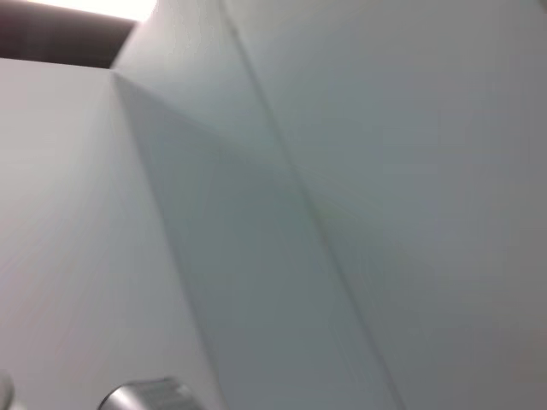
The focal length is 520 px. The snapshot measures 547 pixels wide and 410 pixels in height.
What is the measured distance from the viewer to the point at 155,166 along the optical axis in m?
1.089

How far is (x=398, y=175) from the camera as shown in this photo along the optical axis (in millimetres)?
650

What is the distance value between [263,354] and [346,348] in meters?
0.187

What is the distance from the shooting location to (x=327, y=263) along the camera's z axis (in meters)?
0.747

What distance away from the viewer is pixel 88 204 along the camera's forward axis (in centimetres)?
103.7

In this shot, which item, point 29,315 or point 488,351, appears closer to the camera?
point 488,351

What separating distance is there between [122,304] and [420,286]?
58.9 cm

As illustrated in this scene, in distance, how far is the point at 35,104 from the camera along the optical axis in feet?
3.535

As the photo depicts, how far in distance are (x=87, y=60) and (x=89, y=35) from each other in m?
0.095

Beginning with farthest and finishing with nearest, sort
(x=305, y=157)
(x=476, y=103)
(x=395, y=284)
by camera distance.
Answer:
(x=305, y=157)
(x=395, y=284)
(x=476, y=103)

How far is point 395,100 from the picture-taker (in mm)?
650

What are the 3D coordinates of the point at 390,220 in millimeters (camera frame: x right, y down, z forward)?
(142, 19, 664)

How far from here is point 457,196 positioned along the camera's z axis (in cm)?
59.4

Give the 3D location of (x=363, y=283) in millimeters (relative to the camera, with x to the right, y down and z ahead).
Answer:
(114, 104, 701)

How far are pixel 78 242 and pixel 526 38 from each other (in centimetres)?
81.9

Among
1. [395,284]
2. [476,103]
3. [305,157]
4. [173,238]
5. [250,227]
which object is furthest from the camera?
[173,238]

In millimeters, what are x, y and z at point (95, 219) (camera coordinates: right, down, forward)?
(-364, 25, 1032)

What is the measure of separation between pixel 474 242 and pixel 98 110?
0.882 meters

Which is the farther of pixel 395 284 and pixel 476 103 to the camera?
pixel 395 284

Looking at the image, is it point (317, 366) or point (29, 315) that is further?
point (29, 315)

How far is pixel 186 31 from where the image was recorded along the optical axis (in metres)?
0.980

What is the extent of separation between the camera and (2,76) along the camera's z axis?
106.8 centimetres

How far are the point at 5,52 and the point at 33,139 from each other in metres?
1.170
